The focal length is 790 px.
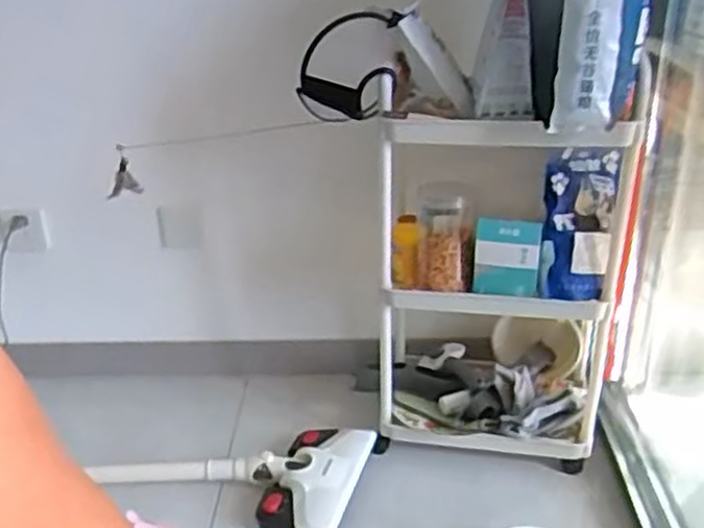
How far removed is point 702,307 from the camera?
167.4cm

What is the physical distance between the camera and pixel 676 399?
1561mm

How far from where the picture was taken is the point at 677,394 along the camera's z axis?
156.4cm

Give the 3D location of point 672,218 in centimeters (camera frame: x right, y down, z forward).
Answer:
(48.3, -6.7, 123.4)

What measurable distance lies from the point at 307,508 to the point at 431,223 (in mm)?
498

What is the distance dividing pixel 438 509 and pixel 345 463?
16.8cm

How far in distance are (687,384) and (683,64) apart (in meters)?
0.725

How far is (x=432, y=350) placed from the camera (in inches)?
61.10

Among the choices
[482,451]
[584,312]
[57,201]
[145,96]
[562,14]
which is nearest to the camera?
[562,14]

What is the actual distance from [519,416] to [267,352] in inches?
21.74

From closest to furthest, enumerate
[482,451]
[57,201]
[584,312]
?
1. [584,312]
2. [482,451]
3. [57,201]

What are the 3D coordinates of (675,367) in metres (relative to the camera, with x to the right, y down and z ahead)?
(0.658, 0.214, 1.650)

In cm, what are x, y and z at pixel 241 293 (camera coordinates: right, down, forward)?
(-22.9, 6.2, 161.2)

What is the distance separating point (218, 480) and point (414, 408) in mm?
369

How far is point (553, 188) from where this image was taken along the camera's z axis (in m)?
1.210

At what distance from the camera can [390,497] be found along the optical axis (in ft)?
4.231

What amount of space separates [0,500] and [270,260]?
1.367m

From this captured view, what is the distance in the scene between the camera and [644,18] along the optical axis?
3.416ft

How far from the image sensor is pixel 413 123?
113.9 cm

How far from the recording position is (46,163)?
5.829 feet

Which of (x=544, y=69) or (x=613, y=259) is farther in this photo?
(x=613, y=259)

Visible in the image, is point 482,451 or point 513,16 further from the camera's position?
point 482,451

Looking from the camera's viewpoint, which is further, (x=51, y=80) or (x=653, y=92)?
(x=51, y=80)
